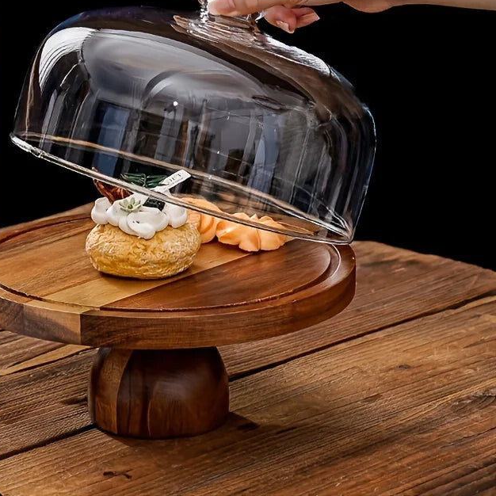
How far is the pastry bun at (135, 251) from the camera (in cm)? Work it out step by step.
Opposite edges: (85, 249), (200, 247)
Actual size ≈ 8.3 cm
Apparent size = sqrt((200 - 85)^2 + (249 - 247)^2) = 115 px
Focal length ≈ 2270 px
Distance = focal length * actual size / apparent size = 2270 * 8.3 / 115 = 163.8 cm
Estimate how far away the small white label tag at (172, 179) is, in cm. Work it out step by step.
Opposite edges: (155, 191), (187, 172)
Actual size ≈ 2.6 cm
Apparent size = sqrt((187 - 155)^2 + (191 - 172)^2) = 37 px
Distance = focal length * actual size / apparent size = 2270 * 2.6 / 37 = 159.5 cm
